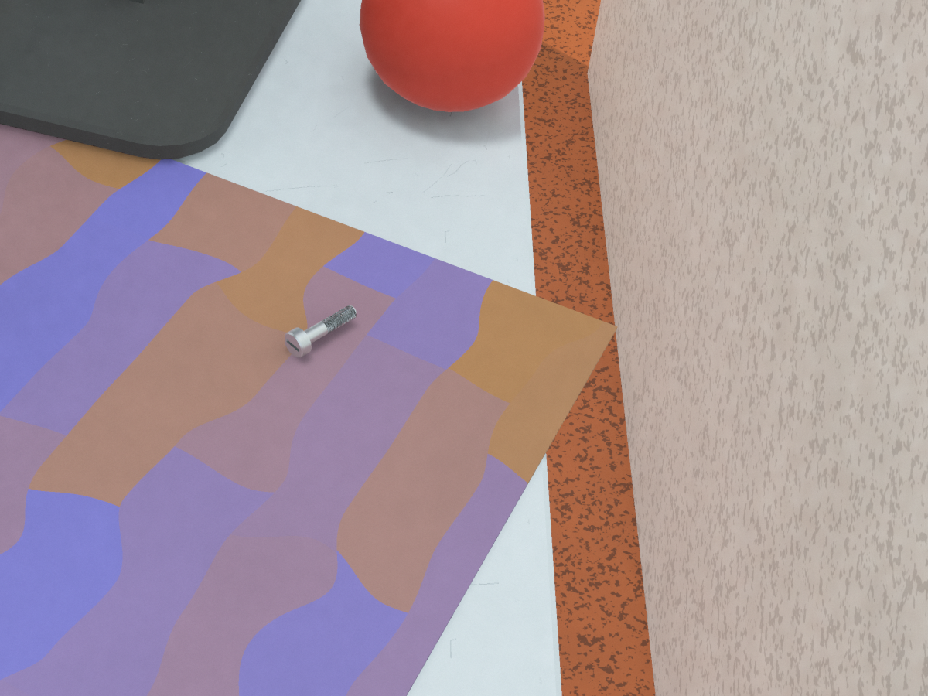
Going by depth from the camera, is the spot at pixel (87, 10) the nearer one relative to the bolt at (305, 338)? Reply YES or NO.
NO
Can you tell me whether the spot at pixel (200, 115) or the spot at pixel (520, 492) is closer to the camera?
spot at pixel (520, 492)
What is the distance between the camera and the spot at pixel (530, 134) in cm? Digits only.
200.6
Estimate the distance from the camera to the spot at pixel (532, 88). Use cm. Digits only.
206.9
From this vantage point, how far off is the spot at pixel (500, 457) in cm? Digits only.
58.1
